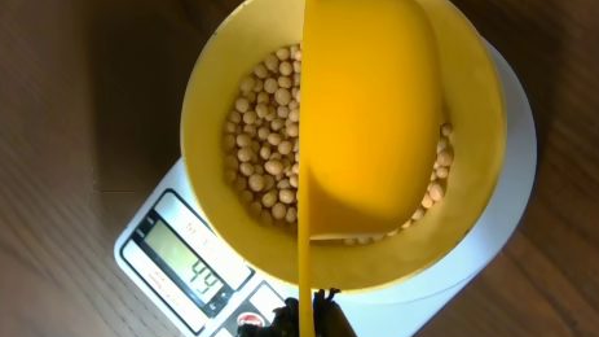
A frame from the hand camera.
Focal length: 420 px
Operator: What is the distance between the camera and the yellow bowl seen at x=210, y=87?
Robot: 17.1 cm.
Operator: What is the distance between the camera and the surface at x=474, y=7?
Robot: 22.4 cm.
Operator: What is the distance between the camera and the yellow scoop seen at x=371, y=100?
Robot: 9.7 cm.
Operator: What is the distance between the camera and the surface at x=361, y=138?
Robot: 9.6 cm.
